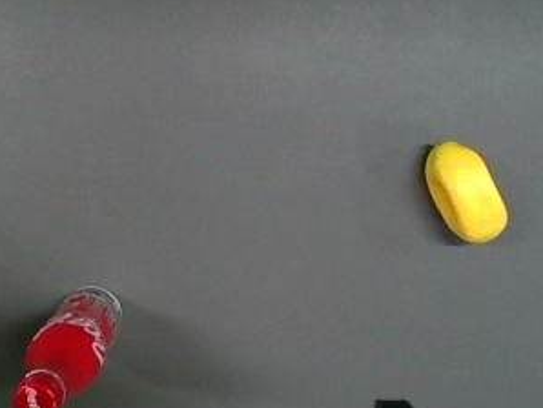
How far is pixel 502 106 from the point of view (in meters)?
0.608

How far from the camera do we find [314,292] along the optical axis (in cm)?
61.4

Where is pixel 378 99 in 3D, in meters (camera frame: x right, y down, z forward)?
(0.088, -0.088, 0.598)

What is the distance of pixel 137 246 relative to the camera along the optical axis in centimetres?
59.7

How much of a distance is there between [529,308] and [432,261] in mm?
95

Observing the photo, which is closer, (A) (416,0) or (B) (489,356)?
(A) (416,0)

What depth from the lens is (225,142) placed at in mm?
592

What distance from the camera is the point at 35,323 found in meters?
0.598

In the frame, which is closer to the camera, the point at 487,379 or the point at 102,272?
the point at 102,272

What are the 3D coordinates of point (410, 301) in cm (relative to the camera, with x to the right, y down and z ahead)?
(11.8, 8.3, 62.2)

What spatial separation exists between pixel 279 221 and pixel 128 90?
0.169 meters

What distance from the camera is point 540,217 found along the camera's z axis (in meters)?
0.623

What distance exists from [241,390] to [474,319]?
0.211m

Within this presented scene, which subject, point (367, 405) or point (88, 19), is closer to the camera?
point (88, 19)

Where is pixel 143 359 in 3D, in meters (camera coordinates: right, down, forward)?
(-0.113, 0.135, 0.610)

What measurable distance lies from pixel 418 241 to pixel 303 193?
0.107 metres

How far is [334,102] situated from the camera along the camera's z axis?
0.595 metres

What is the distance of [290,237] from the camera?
0.607m

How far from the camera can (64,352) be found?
1.524 ft

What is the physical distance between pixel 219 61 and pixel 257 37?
0.037 meters

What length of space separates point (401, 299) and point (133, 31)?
32.3 cm
